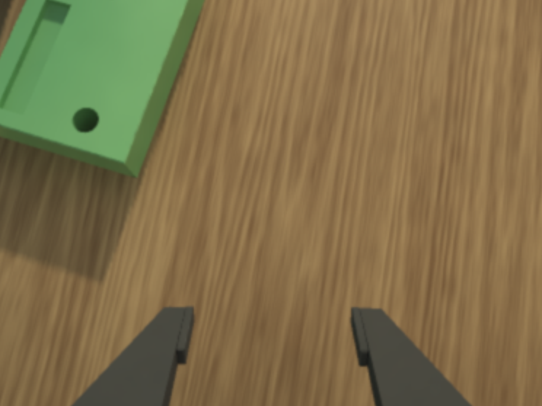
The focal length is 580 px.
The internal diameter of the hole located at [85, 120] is 0.4 inches.
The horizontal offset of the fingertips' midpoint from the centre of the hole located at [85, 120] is 3.9 inches.
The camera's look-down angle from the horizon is 77 degrees.
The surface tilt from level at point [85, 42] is 0 degrees.
